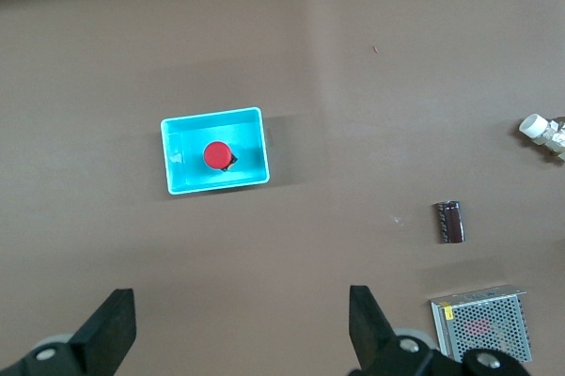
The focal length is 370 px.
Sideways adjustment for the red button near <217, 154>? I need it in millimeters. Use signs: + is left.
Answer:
59
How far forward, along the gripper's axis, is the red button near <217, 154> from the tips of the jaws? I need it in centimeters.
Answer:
34.8
